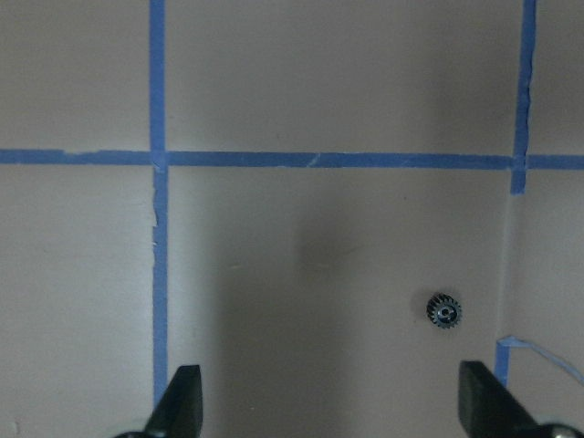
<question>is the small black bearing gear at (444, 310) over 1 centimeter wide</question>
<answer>Yes.</answer>
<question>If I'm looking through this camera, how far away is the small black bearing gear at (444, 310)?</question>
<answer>I'd estimate 295 millimeters.</answer>
